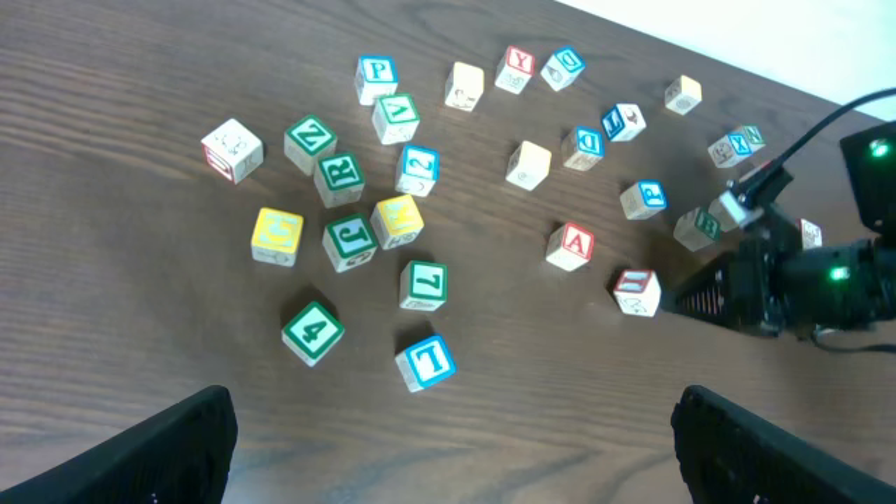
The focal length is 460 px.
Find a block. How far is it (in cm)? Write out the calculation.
Pixel: (231, 146)
Edges: (215, 168), (249, 133)
Size in pixels = √((249 − 215)² + (168 − 133)²) = 49 px
Actual size ≈ 3.8 cm
Depth = focal length × actual size ÷ size in pixels = 460 × 3.8 ÷ 49 = 35.7 cm
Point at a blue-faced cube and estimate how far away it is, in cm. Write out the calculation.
Pixel: (378, 72)
Edges: (356, 80), (398, 80)
Size in pixels = 398 − 356 = 42 px
Actual size ≈ 3.7 cm
Depth = focal length × actual size ÷ size in pixels = 460 × 3.7 ÷ 42 = 40.5 cm
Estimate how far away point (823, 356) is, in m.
0.507
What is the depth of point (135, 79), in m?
0.360
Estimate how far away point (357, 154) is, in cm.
40.2
